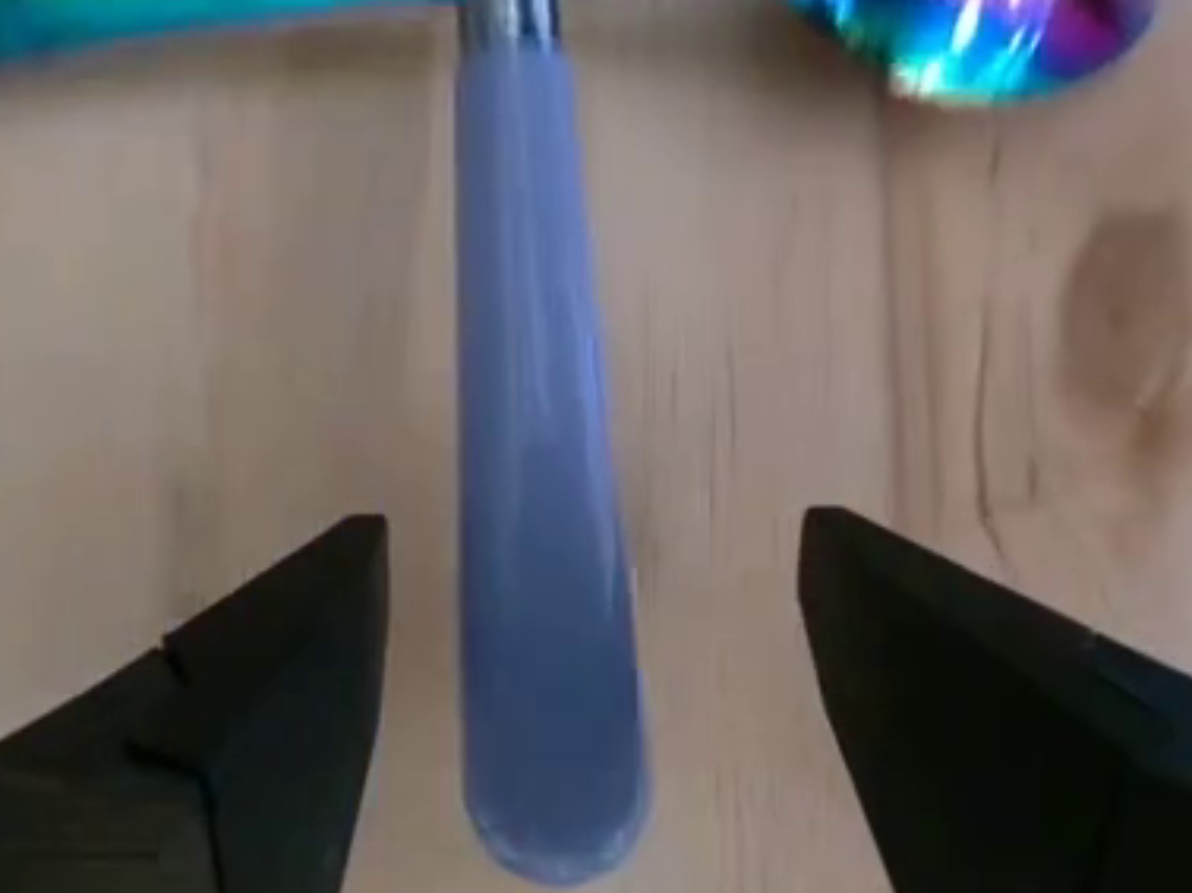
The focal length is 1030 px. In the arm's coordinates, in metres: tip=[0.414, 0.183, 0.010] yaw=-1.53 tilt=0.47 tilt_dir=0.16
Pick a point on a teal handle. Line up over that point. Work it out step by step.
Teal handle: pixel (108, 20)
Where the gripper would land: (602, 555)
Gap right in the image ≈ -0.059 m
Gap up in the image ≈ 0.063 m
Image right, in the arm's axes = (cos(yaw), sin(yaw)) = (cos(-1.53), sin(-1.53)) = (0.041, -0.999)
Image up, in the arm's axes = (-sin(yaw), cos(yaw)) = (0.999, 0.041)
Move = gap right · image right + gap up · image up = -0.059 · (0.041, -0.999) + 0.063 · (0.999, 0.041) = (0.061, 0.062) m
Goal = tip + move = (0.414, 0.183) + (0.061, 0.062) = (0.475, 0.245) m
Distance to move = √(0.061² + 0.062²) = 0.087 m
Lined up before the move (within 0.02 m)? 0.087 ≥ 0.02, so no
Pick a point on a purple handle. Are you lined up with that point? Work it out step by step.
Purple handle: pixel (534, 597)
Where the gripper would land: (602, 555)
Gap right in the image ≈ -0.007 m
Gap up in the image ≈ -0.004 m
Image right, in the arm's axes = (cos(yaw), sin(yaw)) = (cos(-1.53), sin(-1.53)) = (0.041, -0.999)
Image up, in the arm's axes = (-sin(yaw), cos(yaw)) = (0.999, 0.041)
Move = gap right · image right + gap up · image up = -0.007 · (0.041, -0.999) + (-0.004) · (0.999, 0.041) = (-0.004, 0.007) m
Goal = tip + move = (0.414, 0.183) + (-0.004, 0.007) = (0.410, 0.190) m
Distance to move = √((-0.004)² + 0.007²) = 0.008 m
Lined up (within 0.02 m)? 0.008 < 0.02, so yes
